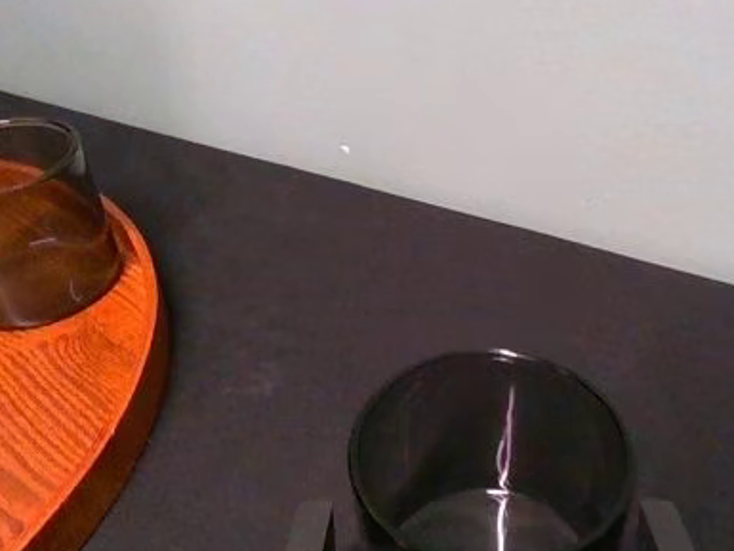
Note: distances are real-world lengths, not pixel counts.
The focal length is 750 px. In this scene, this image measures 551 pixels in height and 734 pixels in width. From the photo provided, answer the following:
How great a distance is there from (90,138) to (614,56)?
1.054 ft

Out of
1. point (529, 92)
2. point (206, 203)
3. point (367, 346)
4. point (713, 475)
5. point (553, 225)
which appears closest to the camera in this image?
point (713, 475)

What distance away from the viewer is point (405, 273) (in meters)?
0.333

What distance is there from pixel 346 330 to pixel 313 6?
0.529 ft

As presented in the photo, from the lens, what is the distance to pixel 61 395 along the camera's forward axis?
0.928 feet

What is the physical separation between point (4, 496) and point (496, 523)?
15.4 cm

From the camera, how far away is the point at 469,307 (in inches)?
12.19

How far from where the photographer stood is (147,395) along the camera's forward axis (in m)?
0.272

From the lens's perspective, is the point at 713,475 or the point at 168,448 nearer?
the point at 713,475

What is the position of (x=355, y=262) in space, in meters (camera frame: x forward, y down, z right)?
(0.343, -0.006, -0.004)

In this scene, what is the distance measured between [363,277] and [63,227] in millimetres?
120

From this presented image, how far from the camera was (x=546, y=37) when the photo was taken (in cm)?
30.7

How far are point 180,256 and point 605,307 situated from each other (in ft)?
0.634

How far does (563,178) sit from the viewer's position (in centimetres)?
33.6

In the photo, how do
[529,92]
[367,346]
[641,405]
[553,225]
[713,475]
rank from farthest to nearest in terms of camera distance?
1. [553,225]
2. [529,92]
3. [367,346]
4. [641,405]
5. [713,475]

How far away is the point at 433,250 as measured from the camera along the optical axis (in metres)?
0.345

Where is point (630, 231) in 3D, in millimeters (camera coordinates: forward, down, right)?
(331, -20, 120)

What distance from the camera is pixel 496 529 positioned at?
220mm

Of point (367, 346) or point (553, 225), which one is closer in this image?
point (367, 346)

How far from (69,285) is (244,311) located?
0.068 m

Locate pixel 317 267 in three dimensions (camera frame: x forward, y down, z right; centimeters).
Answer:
(34.2, -0.3, -2.1)

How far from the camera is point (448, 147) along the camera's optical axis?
361 millimetres

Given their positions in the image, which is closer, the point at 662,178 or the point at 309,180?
the point at 662,178
